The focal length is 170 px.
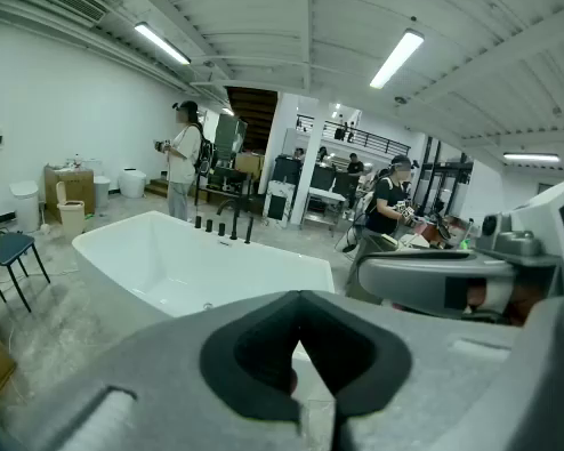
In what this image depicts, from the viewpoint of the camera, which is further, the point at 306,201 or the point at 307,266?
the point at 306,201

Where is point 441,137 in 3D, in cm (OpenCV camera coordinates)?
(364.2, -198.4, 270.3)

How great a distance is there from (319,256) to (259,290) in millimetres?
1546

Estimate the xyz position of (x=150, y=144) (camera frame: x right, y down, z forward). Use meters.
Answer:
(-3.200, -1.846, 3.389)

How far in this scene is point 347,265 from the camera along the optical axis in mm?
2453

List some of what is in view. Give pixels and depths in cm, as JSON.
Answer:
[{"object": "bathtub", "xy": [163, 262], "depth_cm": 132.7}]

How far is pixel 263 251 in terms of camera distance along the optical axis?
1.189 metres

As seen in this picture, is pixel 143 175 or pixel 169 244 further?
pixel 143 175

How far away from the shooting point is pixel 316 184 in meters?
3.764

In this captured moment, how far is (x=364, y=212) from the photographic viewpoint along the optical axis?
1.650 metres

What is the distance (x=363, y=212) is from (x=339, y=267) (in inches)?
39.77

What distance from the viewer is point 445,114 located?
6.841ft

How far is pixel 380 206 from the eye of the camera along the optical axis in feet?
4.765

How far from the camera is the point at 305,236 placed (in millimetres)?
3137

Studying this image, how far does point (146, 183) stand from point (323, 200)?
4.269m

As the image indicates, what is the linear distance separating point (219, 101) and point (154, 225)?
472.0 cm

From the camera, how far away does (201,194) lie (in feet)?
12.450

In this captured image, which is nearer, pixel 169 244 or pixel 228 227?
pixel 169 244
